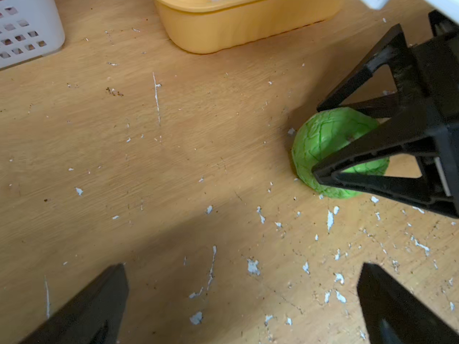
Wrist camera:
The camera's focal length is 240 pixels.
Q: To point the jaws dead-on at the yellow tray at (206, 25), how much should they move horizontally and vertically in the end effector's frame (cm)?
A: left by 3.0 cm, up by 7.4 cm
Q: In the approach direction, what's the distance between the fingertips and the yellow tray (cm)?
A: 18.8 cm
